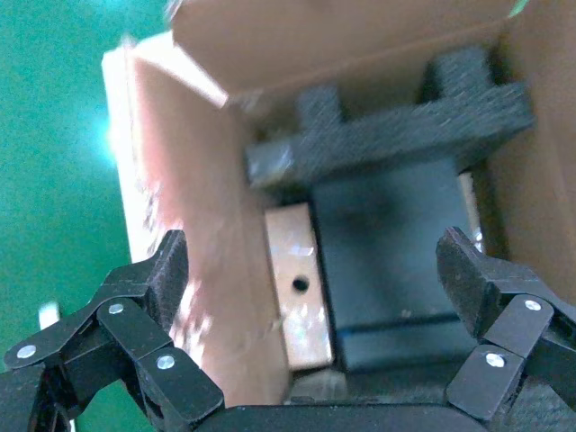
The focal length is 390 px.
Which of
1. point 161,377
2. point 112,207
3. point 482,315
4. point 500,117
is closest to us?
point 161,377

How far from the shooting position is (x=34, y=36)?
1.495ft

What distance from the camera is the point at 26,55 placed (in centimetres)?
45.7

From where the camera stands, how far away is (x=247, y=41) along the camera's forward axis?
0.249m

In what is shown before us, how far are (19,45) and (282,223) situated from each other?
387mm

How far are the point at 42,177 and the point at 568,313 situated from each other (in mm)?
509

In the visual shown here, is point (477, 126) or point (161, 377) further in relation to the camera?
point (477, 126)

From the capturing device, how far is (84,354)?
96 mm

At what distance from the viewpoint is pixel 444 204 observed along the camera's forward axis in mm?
337

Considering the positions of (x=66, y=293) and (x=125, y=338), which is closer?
(x=125, y=338)

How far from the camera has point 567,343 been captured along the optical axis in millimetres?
97

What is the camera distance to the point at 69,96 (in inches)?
17.65

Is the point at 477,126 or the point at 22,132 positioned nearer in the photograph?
the point at 477,126

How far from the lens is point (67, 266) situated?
0.449 m

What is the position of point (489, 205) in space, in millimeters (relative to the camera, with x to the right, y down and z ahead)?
(183, -9, 354)

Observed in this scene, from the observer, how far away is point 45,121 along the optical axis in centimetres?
45.3

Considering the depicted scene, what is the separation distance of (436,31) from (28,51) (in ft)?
1.487

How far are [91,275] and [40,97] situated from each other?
0.216 metres

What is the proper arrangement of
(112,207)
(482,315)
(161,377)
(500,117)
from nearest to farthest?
(161,377), (482,315), (500,117), (112,207)

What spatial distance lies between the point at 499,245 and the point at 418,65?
17.4 centimetres

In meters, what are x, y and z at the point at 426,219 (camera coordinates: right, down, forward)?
(0.119, 0.003, 0.338)

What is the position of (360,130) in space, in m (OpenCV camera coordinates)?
(0.053, -0.062, 0.285)

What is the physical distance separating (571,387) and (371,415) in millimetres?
64
